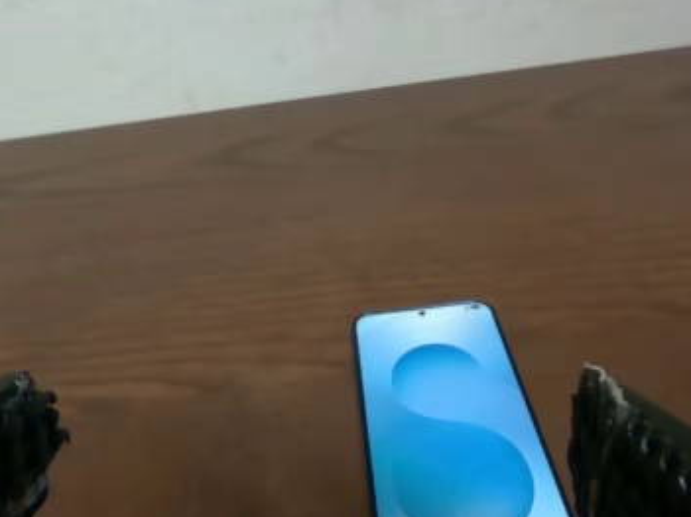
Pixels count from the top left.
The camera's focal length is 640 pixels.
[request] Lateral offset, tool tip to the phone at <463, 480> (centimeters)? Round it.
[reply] right 6 centimeters
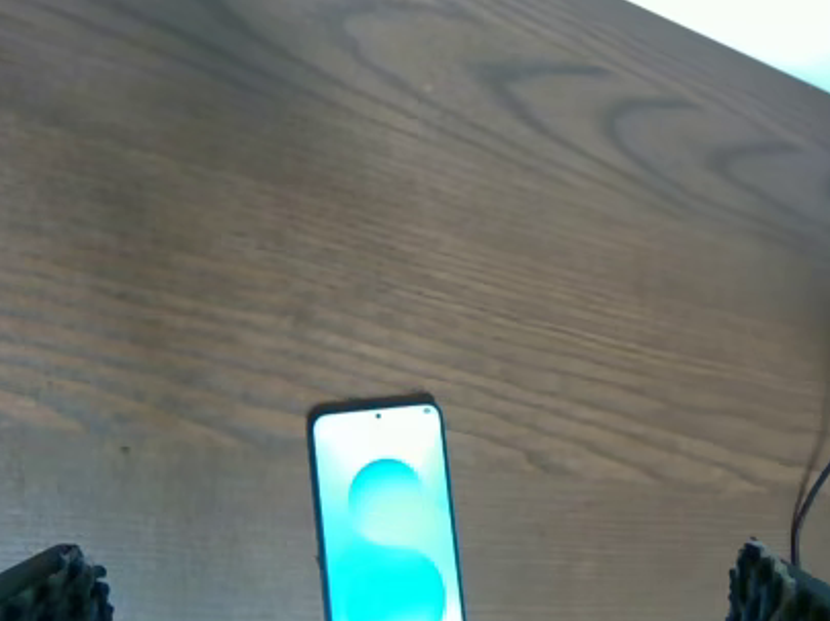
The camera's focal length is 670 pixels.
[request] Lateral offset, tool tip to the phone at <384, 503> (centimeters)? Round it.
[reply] left 2 centimeters
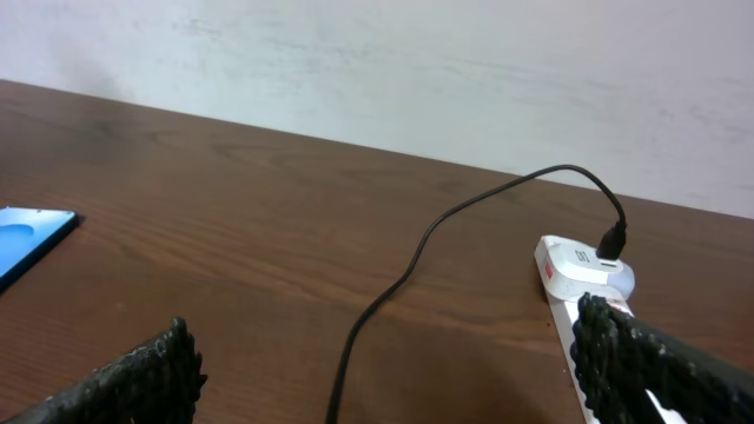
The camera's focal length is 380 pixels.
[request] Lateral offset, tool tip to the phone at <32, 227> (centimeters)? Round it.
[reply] left 32 centimeters
